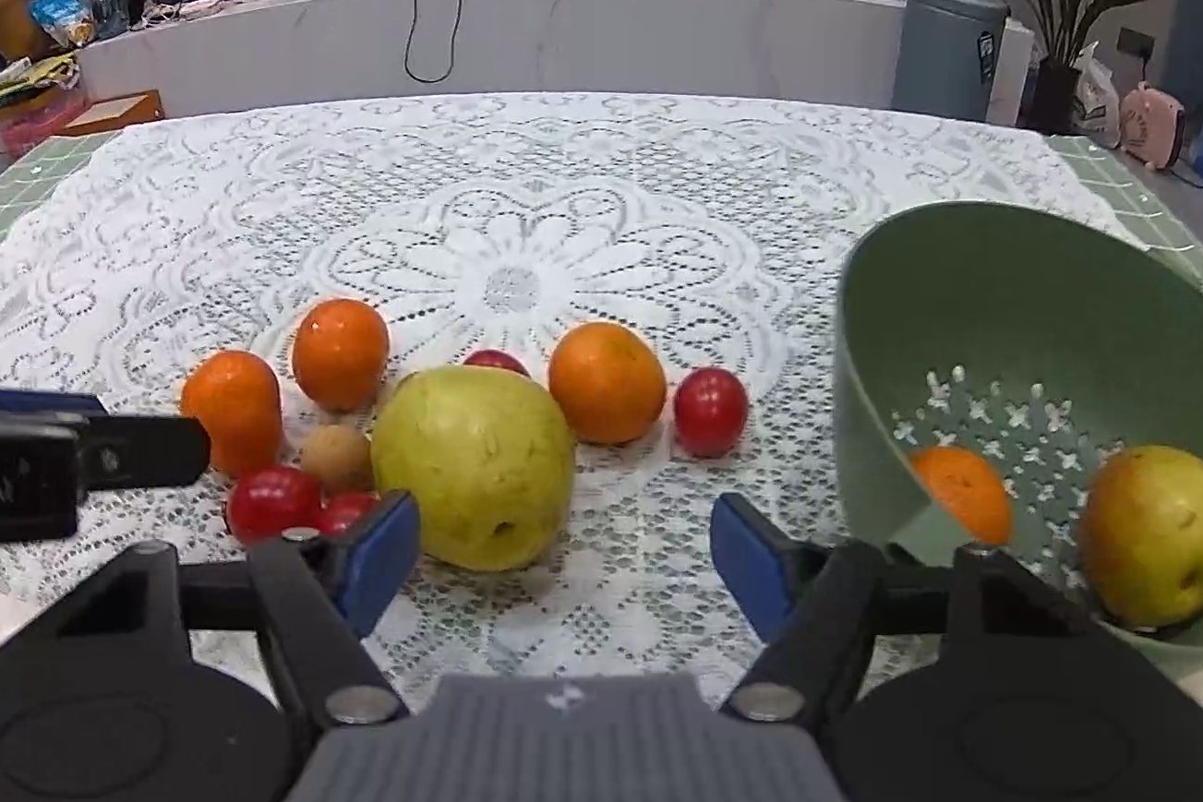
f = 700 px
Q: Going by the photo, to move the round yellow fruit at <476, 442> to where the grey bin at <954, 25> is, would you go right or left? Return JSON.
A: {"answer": "right"}
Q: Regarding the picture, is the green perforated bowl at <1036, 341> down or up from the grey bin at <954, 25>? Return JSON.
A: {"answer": "down"}
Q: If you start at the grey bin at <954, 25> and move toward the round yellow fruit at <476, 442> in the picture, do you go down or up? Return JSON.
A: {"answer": "down"}
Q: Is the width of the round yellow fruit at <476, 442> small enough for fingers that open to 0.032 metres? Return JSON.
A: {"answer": false}
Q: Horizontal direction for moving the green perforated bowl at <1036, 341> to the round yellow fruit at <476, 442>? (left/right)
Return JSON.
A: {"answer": "left"}
